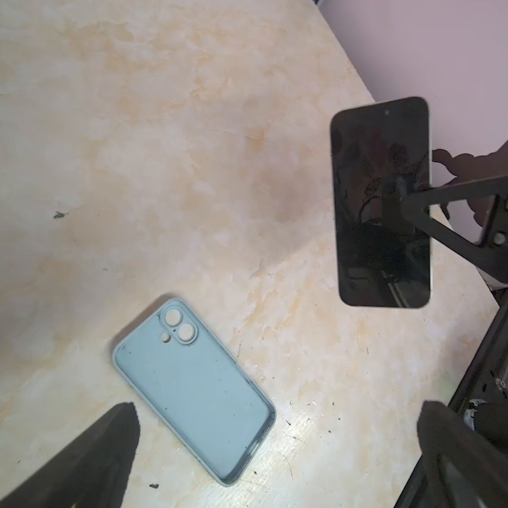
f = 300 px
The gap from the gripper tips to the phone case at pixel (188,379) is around twenty centimetres.
